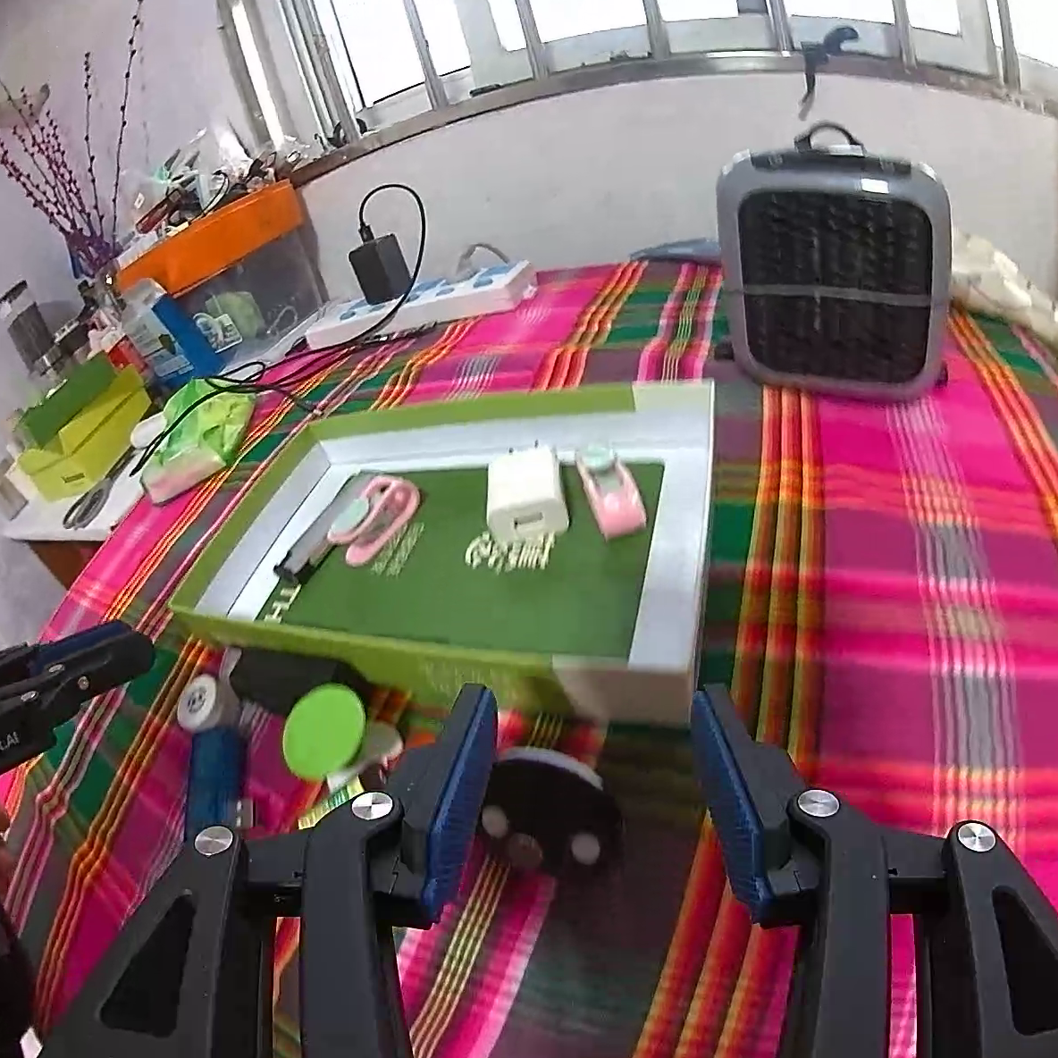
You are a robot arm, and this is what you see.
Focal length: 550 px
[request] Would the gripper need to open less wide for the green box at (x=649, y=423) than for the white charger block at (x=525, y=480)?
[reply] No.
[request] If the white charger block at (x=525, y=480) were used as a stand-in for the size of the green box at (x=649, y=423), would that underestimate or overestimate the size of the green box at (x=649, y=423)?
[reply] Underestimate.
